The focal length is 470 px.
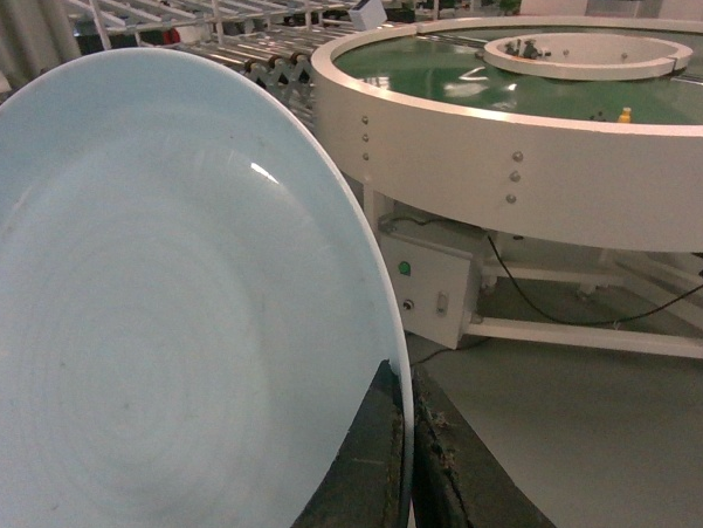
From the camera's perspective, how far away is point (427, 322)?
51.66 inches

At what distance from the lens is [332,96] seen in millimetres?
1215

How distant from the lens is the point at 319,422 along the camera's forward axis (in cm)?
10.4

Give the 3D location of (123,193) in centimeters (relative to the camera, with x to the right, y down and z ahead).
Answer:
(-6.9, -2.1, 14.2)

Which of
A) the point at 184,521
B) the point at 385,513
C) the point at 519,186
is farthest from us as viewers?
the point at 519,186

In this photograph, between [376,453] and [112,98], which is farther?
[112,98]

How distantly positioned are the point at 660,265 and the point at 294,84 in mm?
1502

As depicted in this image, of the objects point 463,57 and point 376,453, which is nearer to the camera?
point 376,453

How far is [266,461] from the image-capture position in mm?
117

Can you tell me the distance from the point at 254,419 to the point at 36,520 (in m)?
0.075

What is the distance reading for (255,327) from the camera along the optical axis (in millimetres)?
124

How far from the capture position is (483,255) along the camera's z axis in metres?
1.260

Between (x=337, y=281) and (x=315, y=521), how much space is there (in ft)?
0.175

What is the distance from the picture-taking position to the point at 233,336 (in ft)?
0.413

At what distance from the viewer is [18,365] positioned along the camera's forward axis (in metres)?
0.145

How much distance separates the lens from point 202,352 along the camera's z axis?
0.424 feet

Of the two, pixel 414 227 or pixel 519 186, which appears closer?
pixel 519 186

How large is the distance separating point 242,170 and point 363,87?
1.085m

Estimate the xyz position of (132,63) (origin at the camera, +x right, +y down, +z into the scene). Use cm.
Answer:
(-5.9, -5.4, 12.8)

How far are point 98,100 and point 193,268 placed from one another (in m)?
0.057

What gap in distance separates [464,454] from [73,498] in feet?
0.407

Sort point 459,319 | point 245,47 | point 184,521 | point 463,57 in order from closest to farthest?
point 184,521 < point 459,319 < point 463,57 < point 245,47

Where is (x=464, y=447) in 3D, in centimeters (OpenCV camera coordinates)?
(1.8, 2.9, 7.3)
